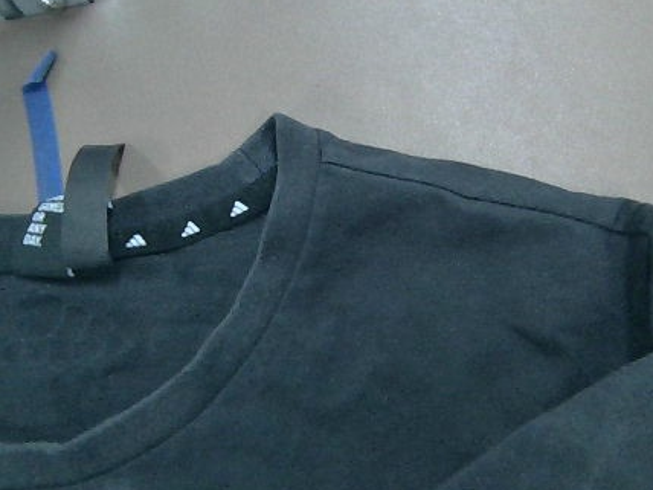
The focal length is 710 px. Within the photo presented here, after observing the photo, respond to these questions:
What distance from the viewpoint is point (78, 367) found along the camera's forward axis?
0.247 m

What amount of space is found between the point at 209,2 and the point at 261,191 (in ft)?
0.278

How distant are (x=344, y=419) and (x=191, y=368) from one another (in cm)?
5.5

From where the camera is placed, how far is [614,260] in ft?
0.777

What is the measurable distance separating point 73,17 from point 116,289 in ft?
0.375

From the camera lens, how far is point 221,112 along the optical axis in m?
0.273

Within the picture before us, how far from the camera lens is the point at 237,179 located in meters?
0.258

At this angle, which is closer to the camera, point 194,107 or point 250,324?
point 250,324

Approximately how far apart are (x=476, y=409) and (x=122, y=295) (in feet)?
0.424

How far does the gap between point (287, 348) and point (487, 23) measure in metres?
0.146

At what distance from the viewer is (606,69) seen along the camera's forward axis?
0.265 meters

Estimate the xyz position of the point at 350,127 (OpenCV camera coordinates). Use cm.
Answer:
(0.9, -4.4, 26.7)

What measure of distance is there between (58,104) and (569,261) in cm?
20.0

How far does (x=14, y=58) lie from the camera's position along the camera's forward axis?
0.284 meters

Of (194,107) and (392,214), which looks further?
(194,107)

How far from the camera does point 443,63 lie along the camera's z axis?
0.271m

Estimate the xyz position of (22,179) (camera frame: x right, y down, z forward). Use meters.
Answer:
(-0.115, -0.025, 0.271)

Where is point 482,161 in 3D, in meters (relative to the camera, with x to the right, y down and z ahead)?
(0.057, -0.031, 0.259)

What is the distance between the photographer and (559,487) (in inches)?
7.89

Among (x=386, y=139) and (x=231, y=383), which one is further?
(x=386, y=139)

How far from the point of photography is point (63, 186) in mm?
269
